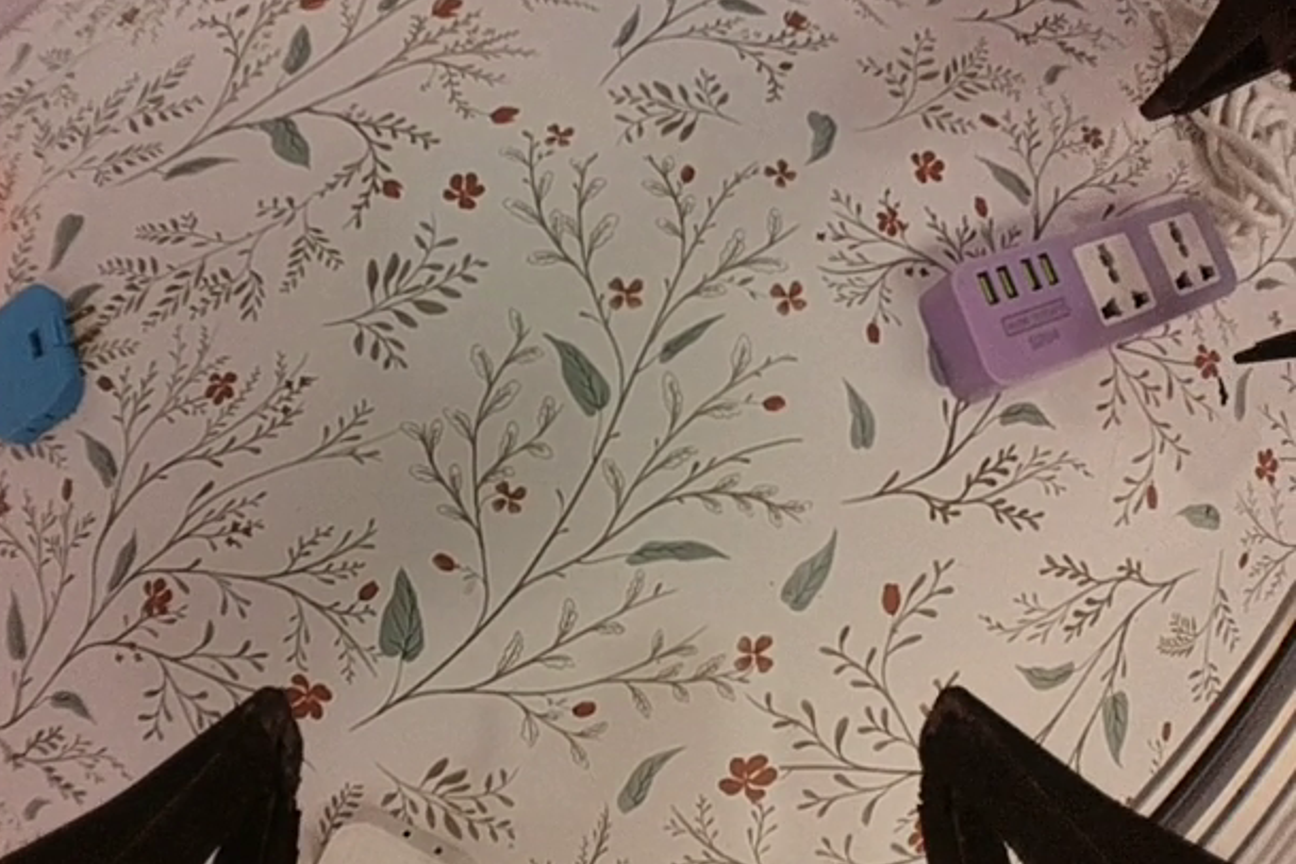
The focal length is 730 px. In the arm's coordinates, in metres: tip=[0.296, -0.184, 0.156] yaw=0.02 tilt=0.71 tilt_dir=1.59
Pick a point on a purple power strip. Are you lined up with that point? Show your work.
Purple power strip: pixel (1020, 313)
Where the gripper would land if lowered vertically: (608, 639)
Error right in the picture ≈ 0.151 m
Error up in the picture ≈ 0.110 m
Picture right, in the arm's axes = (cos(yaw), sin(yaw)) = (cos(0.02), sin(0.02)) = (1.000, 0.020)
Picture up, in the arm's axes = (-sin(yaw), cos(yaw)) = (-0.020, 1.000)
Move = error right × picture right + error up × picture up = 0.151 × (1.000, 0.020) + 0.110 × (-0.020, 1.000) = (0.149, 0.113) m
Goal = tip + move = (0.296, -0.184) + (0.149, 0.113) = (0.445, -0.071) m
Length of the move = √(0.149² + 0.113²) = 0.187 m
Lined up (within 0.02 m)? 0.187 ≥ 0.02, so no
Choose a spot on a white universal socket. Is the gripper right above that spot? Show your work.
White universal socket: pixel (1109, 262)
Where the gripper would land if lowered vertically: (608, 639)
Error right in the picture ≈ 0.201 m
Error up in the picture ≈ 0.133 m
Picture right, in the arm's axes = (cos(yaw), sin(yaw)) = (cos(0.02), sin(0.02)) = (1.000, 0.020)
Picture up, in the arm's axes = (-sin(yaw), cos(yaw)) = (-0.020, 1.000)
Move = error right × picture right + error up × picture up = 0.201 × (1.000, 0.020) + 0.133 × (-0.020, 1.000) = (0.198, 0.137) m
Goal = tip + move = (0.296, -0.184) + (0.198, 0.137) = (0.494, -0.047) m
Length of the move = √(0.198² + 0.137²) = 0.241 m
Lined up (within 0.02 m)? 0.241 ≥ 0.02, so no
